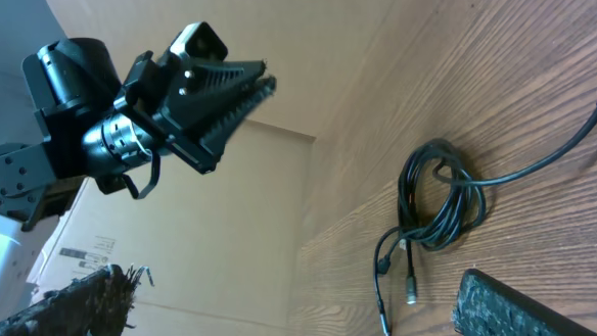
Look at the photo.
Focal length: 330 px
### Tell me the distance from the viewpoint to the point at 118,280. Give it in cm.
The camera is 8.8 centimeters from the point at 118,280.

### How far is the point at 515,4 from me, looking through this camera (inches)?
The depth is 11.3 inches.

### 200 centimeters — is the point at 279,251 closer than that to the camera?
yep

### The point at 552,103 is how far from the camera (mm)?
The camera is 229 millimeters from the point at 552,103.

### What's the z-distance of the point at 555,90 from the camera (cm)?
I'd say 23.0 centimeters.

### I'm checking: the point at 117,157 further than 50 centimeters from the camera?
nope

